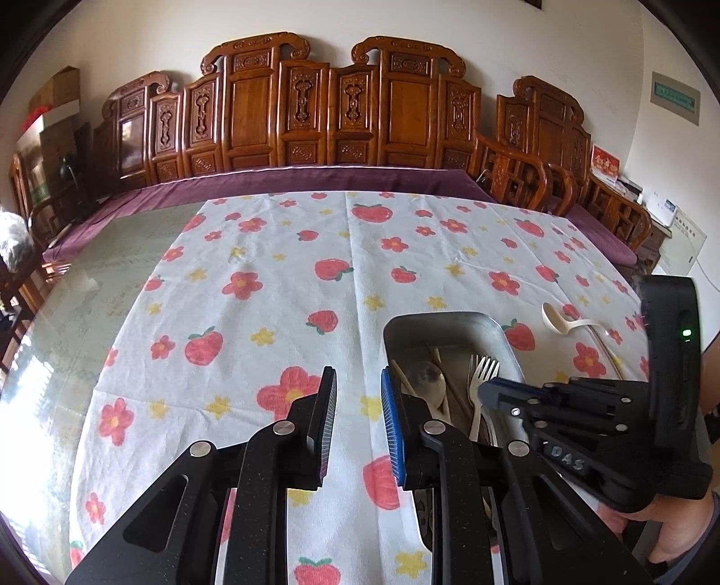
Pixel <444, 336> sits 27.7 centimeters from the camera.
Along the camera's viewing axis, pixel <259, 340> is 28.8 centimeters out.
Seen from the camera, pixel <177, 405> lies at a depth of 22.1 centimeters.
The actual distance between pixel <324, 339> and pixel <225, 191> is close to 85.0 centimeters.
